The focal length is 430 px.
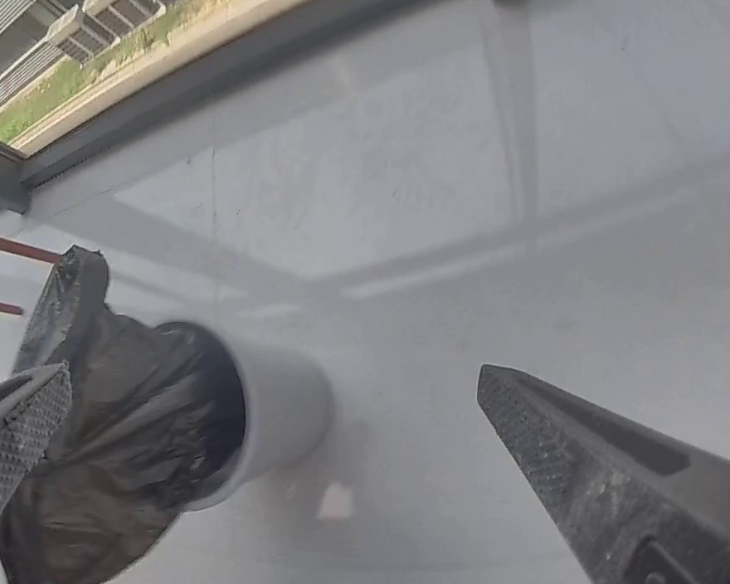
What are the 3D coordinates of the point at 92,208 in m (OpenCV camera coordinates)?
(-0.703, -0.186, 0.960)

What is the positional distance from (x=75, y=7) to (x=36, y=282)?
2.497ft

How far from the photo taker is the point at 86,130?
95.8cm

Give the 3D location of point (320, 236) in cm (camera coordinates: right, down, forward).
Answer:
(-7.4, -9.2, 71.9)

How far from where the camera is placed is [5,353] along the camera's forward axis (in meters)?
1.00

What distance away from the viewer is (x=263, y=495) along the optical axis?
681 millimetres

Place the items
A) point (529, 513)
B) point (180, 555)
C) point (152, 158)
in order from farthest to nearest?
point (152, 158), point (180, 555), point (529, 513)

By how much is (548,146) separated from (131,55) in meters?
0.91

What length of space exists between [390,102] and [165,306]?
0.59 meters

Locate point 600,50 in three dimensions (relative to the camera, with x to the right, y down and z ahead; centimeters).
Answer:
(39.9, -35.6, 59.1)

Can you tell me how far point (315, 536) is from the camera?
0.64 meters

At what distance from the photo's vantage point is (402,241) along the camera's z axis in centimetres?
66.8

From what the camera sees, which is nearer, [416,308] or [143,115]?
[416,308]

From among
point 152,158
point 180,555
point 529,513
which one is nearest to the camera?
point 529,513

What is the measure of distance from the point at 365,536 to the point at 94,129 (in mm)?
1111

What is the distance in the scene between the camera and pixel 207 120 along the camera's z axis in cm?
86.4

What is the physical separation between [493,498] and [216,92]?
93.6 centimetres

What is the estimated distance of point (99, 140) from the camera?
37.07 inches

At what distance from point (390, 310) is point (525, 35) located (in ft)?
1.68

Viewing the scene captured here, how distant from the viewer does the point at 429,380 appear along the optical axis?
62.4cm

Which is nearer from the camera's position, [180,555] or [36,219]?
[180,555]

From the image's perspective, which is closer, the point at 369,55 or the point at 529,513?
the point at 529,513

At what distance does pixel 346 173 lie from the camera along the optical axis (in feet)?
2.37
